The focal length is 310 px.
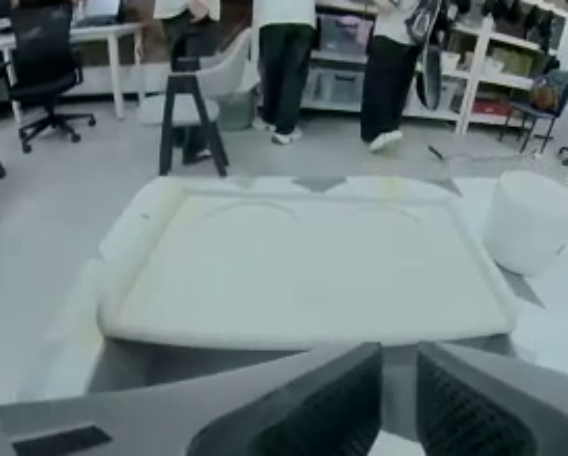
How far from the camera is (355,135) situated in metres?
2.541

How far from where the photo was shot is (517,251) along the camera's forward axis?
265 mm

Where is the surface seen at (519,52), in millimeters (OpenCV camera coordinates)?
(2339, -1854, 2304)

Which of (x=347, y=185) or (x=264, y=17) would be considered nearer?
(x=347, y=185)

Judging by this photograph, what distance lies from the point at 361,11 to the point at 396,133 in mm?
1125

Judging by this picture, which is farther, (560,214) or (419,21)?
(419,21)

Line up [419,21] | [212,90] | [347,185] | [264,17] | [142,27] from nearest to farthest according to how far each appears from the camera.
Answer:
[347,185] → [212,90] → [419,21] → [264,17] → [142,27]

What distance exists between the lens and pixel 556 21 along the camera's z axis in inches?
75.16

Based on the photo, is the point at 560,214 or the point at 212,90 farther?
the point at 212,90

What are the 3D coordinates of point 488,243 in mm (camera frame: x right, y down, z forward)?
(227, 23, 303)

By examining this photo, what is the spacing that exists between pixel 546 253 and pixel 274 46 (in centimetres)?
217.2

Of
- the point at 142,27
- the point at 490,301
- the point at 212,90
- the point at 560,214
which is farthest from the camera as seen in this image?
the point at 142,27

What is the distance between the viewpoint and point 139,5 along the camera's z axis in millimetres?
2588

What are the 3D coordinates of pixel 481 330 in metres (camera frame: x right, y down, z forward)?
(0.113, 0.066, 0.159)

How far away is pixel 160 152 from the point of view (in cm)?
153.1

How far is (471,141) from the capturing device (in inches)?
98.06

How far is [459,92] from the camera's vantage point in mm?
2550

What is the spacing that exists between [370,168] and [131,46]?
103.02 inches

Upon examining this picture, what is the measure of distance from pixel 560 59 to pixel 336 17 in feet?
8.082

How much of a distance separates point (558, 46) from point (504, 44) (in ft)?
2.068

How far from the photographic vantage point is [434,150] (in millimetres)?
2306

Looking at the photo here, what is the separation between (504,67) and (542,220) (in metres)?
3.360

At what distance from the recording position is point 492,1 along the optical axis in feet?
6.060
